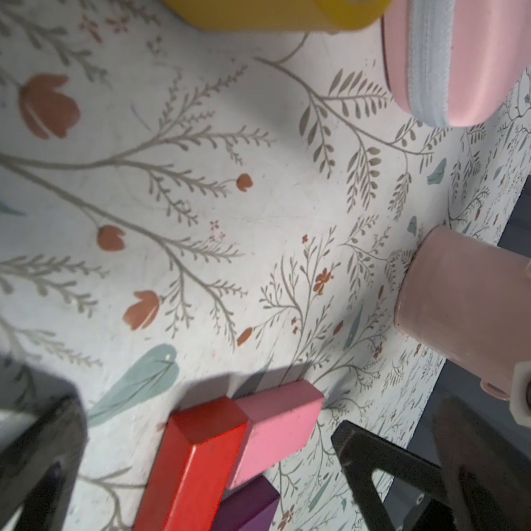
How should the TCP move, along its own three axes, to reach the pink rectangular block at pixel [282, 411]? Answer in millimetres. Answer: Right: 9 mm, then down: 53 mm, then forward: 39 mm
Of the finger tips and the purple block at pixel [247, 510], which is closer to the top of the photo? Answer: The finger tips
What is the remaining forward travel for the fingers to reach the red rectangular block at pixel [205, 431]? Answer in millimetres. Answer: Approximately 15 mm
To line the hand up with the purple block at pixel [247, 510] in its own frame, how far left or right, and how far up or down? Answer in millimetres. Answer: Left: 7 mm, then down: 107 mm
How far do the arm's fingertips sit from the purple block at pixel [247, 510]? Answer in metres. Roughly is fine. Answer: Approximately 0.11 m
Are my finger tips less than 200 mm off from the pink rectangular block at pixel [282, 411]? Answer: Yes
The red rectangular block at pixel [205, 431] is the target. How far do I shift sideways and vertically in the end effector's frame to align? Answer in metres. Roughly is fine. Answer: Left: 0.02 m, then down: 0.03 m
